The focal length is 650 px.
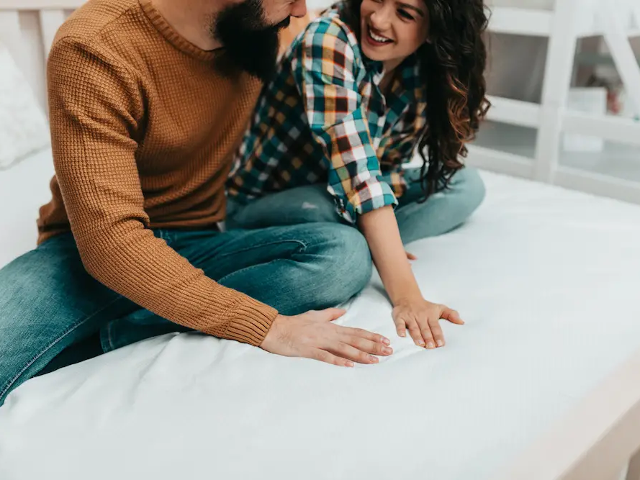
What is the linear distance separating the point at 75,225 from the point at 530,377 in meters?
0.58

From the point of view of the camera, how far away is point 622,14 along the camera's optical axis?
71.7 inches

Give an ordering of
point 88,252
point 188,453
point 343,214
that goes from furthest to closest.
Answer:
1. point 343,214
2. point 88,252
3. point 188,453

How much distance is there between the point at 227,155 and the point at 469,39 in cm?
43

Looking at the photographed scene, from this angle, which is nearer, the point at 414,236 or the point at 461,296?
the point at 461,296

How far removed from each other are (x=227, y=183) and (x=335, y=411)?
2.13ft

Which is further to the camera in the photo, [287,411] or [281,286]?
[281,286]

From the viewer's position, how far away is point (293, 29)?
1606 millimetres

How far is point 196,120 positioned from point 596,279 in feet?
2.13

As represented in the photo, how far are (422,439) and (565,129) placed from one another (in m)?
1.49

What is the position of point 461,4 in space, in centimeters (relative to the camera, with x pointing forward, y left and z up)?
(100, -22, 37)

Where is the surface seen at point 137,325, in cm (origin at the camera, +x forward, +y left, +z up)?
(91, 25, -12)

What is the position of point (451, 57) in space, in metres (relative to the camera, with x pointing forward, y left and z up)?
(1.04, -0.21, 0.29)

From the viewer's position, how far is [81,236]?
818mm

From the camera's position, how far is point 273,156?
3.83ft

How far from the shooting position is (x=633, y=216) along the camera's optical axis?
49.1 inches

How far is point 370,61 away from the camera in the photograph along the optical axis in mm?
1063

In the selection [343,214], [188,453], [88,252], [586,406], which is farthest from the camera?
[343,214]

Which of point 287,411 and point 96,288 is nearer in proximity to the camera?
point 287,411

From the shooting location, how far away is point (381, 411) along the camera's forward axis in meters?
0.69

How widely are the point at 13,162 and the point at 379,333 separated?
1.00m

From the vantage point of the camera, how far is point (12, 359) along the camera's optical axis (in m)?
0.80

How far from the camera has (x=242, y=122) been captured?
107cm
